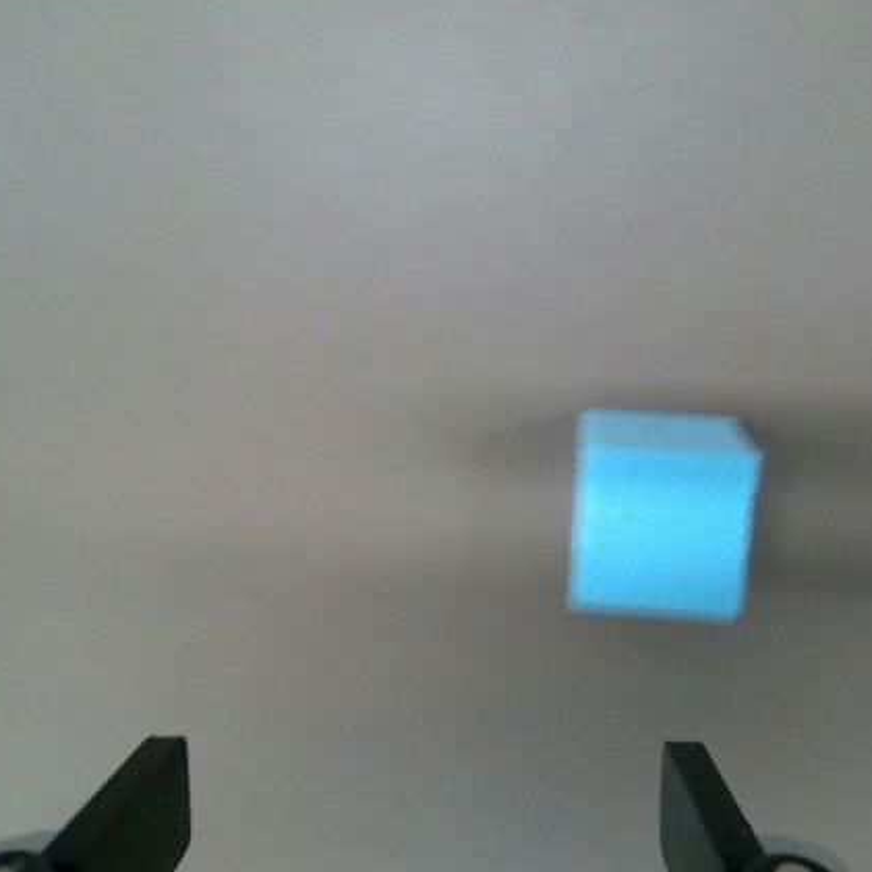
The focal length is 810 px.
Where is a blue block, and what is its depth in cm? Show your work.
Location: (667, 479)
Edges: (575, 509), (750, 520)
Span in pixels = √((750 - 575)² + (520 - 509)²) = 175 px
Physical span ≈ 5.5 cm
Distance = focal length × physical span / span in pixels = 810 × 5.5 / 175 = 25.5 cm
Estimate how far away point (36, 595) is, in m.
0.40
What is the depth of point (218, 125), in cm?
31.9
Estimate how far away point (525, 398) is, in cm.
33.5
